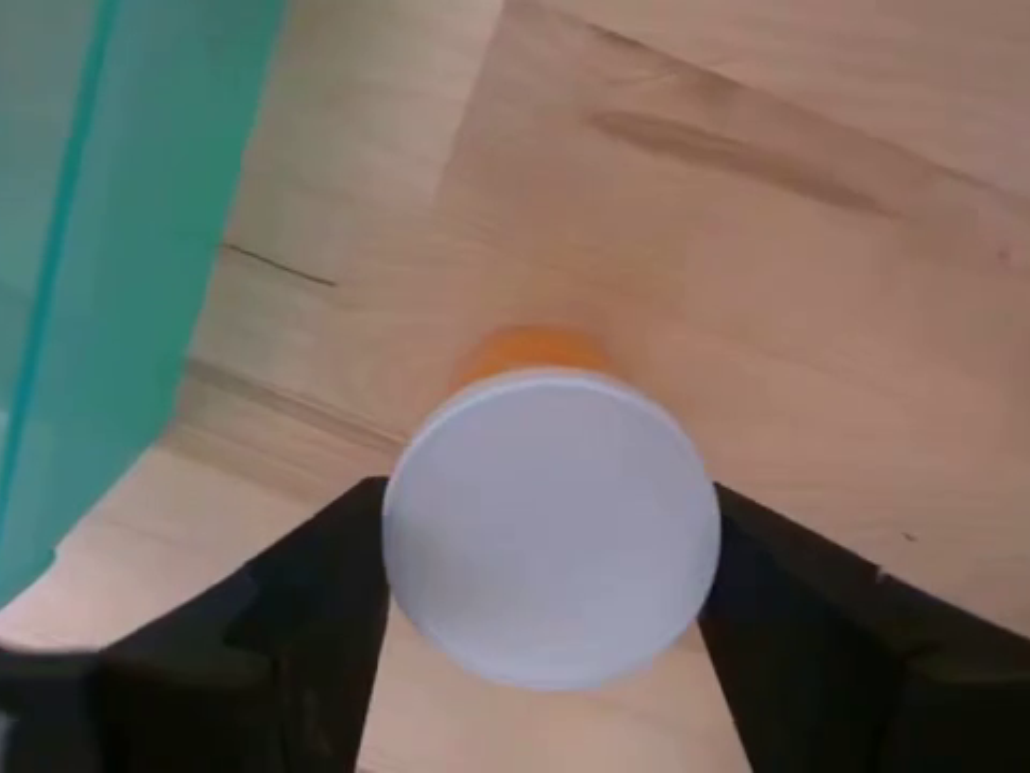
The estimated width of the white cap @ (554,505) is 42mm.
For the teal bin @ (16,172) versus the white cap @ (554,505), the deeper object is the teal bin.
